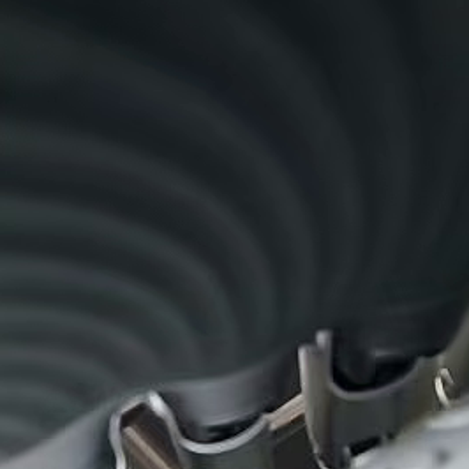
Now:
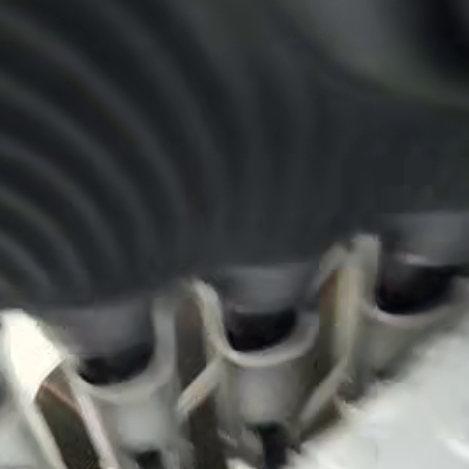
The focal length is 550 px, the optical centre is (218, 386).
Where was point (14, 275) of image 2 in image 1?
on the gripper
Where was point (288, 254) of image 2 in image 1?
on the gripper
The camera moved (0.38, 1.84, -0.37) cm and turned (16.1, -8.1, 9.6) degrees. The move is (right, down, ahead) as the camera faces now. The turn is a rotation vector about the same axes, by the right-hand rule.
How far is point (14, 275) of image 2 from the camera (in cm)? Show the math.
Same point in image 1: it moves with the camera, so can't triangulate
Estimated depth ≈ 8.0 cm
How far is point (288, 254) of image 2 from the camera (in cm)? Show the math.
Same point in image 1: it moves with the camera, so can't triangulate
Estimated depth ≈ 9.4 cm
